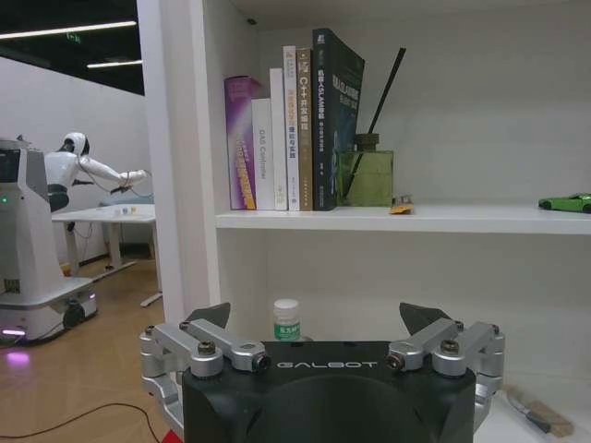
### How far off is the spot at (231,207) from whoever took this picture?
Around 588mm.

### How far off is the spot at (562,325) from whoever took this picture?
Around 681mm.

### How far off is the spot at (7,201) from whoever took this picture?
Around 2238mm.

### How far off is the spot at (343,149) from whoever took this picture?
Around 620mm.

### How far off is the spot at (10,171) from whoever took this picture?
Around 2219mm.

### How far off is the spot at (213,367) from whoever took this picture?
Around 136mm.

